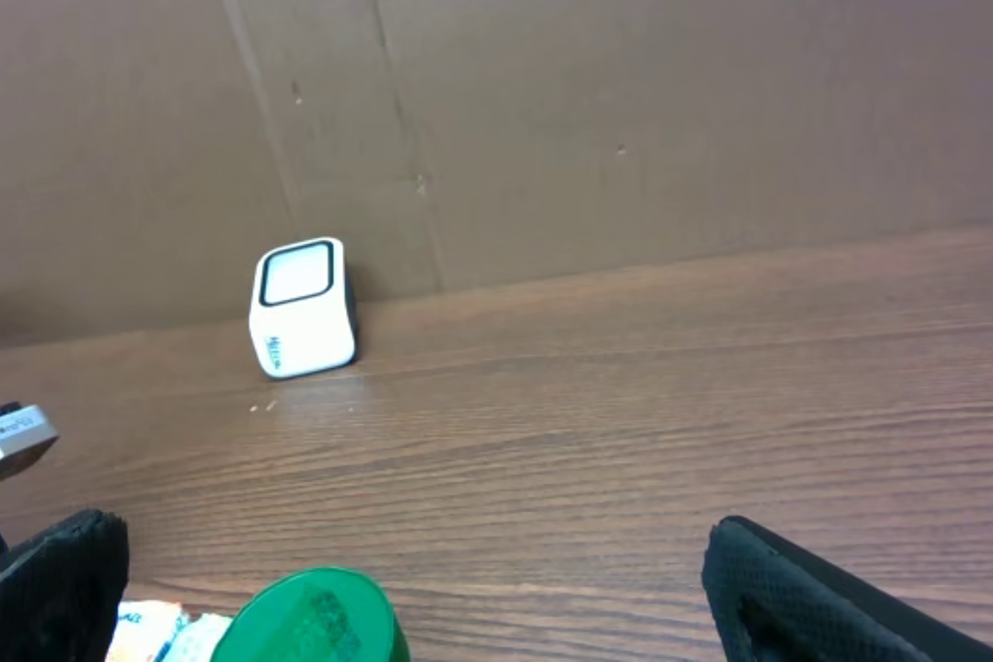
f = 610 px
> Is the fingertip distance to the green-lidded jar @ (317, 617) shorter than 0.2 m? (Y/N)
Y
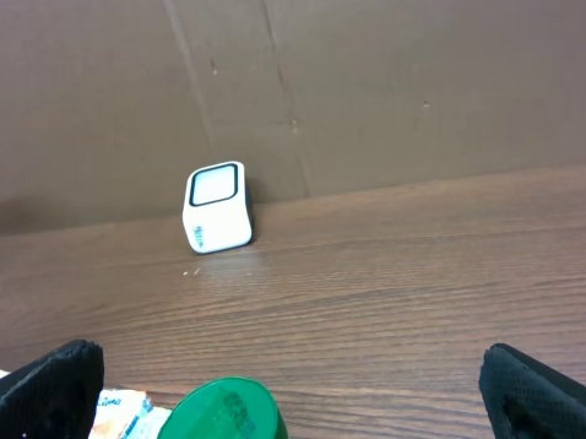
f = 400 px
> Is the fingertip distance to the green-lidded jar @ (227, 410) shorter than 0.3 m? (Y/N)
Y
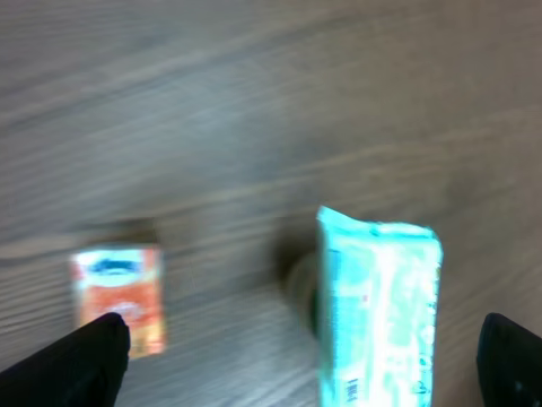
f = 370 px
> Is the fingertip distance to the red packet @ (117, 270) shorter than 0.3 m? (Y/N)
Y
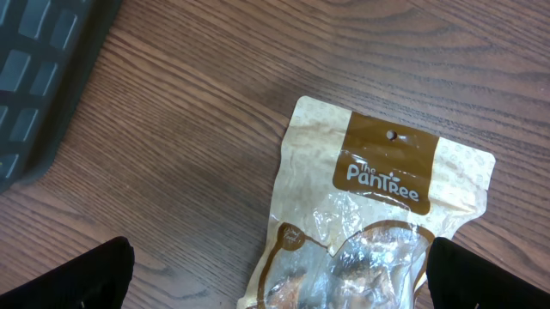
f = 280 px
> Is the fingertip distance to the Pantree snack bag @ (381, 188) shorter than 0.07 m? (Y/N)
N
